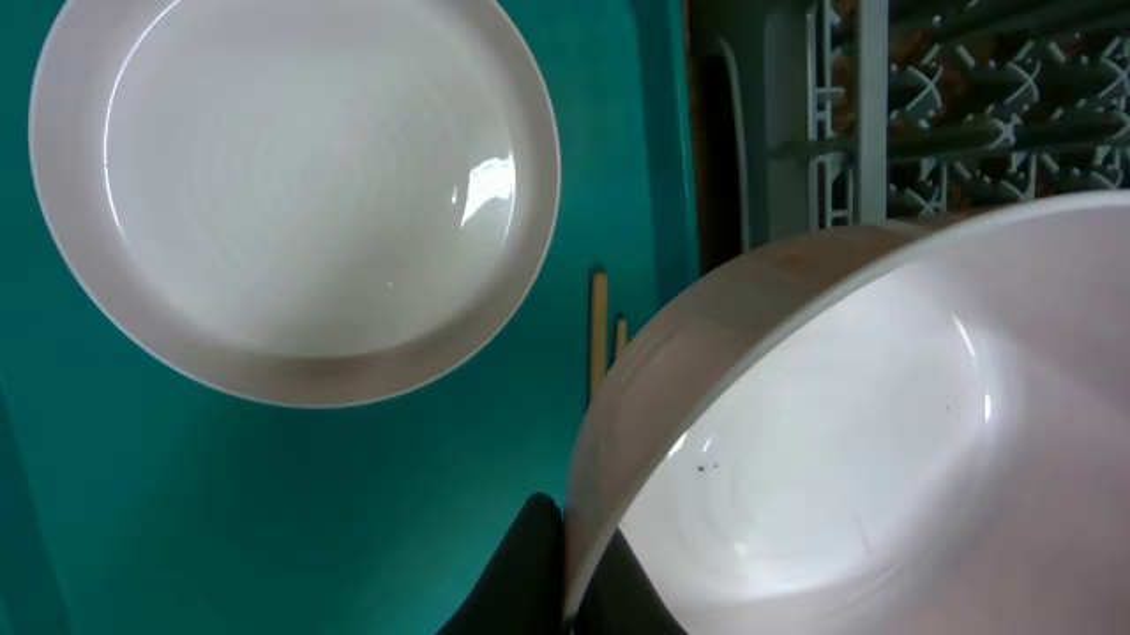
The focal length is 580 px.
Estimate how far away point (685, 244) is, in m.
0.260
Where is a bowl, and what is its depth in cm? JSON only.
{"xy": [848, 440], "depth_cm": 11.4}
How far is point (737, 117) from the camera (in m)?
0.233
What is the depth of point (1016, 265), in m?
0.100
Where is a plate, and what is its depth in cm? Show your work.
Position in the image: (290, 177)
Endpoints: (41, 204), (557, 204)
Apparent span = 557 - 41 = 516 px
Physical span ≈ 18.4 cm
Distance = focal length · physical span / apparent span = 580 · 18.4 / 516 = 20.7 cm
